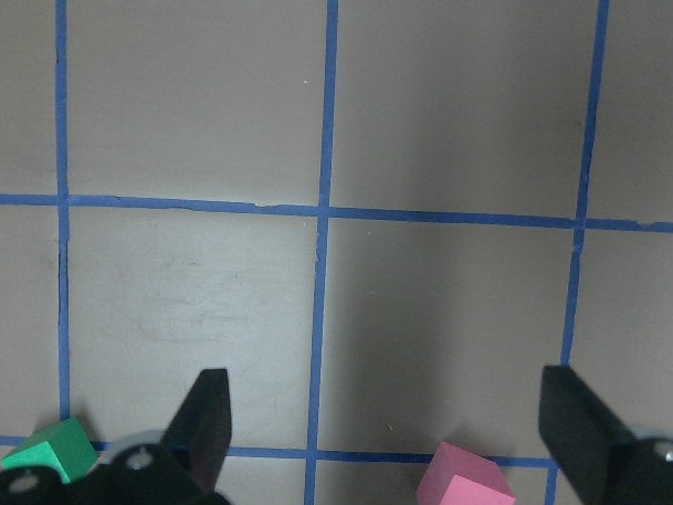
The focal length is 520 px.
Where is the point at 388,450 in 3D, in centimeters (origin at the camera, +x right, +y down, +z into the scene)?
(5.1, 19.5, 50.7)

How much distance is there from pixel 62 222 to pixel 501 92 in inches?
16.53

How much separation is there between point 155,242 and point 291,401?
0.199m

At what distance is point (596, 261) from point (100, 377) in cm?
48.6

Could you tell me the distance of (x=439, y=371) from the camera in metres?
0.497

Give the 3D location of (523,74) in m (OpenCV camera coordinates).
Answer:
(0.169, -0.161, 0.463)

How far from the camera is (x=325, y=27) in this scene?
1.508 ft

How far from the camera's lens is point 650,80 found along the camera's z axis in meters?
0.462

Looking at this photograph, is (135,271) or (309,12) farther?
(135,271)

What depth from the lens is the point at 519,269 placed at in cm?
48.4

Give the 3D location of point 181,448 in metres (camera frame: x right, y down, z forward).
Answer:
(-0.032, 0.041, 0.109)

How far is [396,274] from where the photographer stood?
0.486m

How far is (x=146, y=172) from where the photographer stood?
47.7cm

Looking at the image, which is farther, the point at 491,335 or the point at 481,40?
the point at 491,335

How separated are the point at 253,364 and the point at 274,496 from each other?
138 mm

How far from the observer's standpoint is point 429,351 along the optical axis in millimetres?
495

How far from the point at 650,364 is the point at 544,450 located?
0.436 ft

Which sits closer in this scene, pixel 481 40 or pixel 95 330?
pixel 481 40

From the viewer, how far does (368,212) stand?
47.9 centimetres

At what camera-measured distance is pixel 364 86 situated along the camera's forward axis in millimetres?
466

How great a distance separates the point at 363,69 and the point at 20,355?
420mm
